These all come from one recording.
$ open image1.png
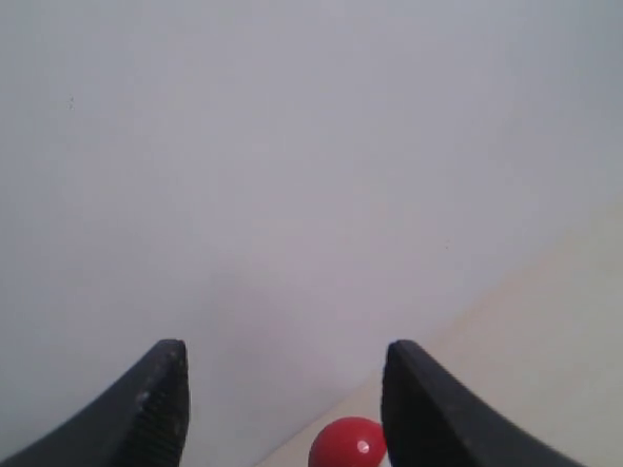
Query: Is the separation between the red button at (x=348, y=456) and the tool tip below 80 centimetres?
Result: Yes
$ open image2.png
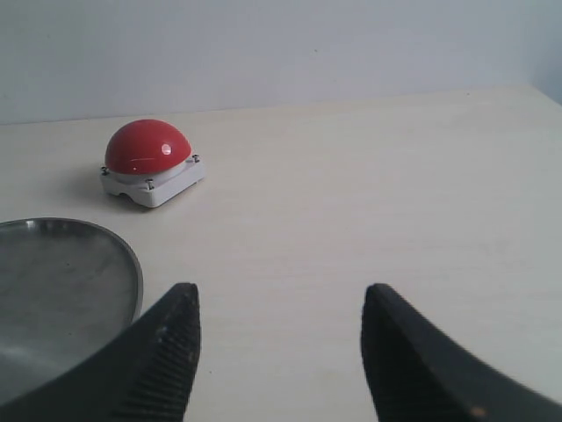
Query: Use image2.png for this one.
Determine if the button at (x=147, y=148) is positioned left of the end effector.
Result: Yes
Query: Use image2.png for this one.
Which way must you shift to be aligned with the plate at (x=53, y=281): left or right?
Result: My answer: left.
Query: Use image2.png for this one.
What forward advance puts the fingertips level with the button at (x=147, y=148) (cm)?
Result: Estimated 31.9 centimetres.
